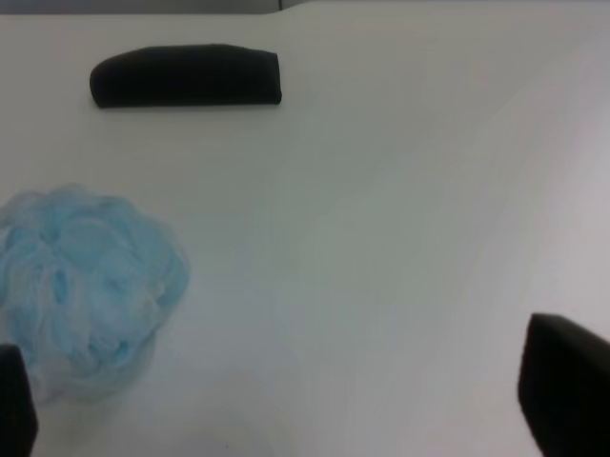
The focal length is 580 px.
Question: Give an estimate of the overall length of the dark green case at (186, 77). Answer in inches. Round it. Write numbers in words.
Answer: seven inches

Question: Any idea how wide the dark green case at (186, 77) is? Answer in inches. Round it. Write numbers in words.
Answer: two inches

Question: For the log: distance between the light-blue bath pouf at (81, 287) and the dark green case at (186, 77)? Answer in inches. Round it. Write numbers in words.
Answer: ten inches

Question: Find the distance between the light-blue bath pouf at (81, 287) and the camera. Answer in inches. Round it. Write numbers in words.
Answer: thirteen inches

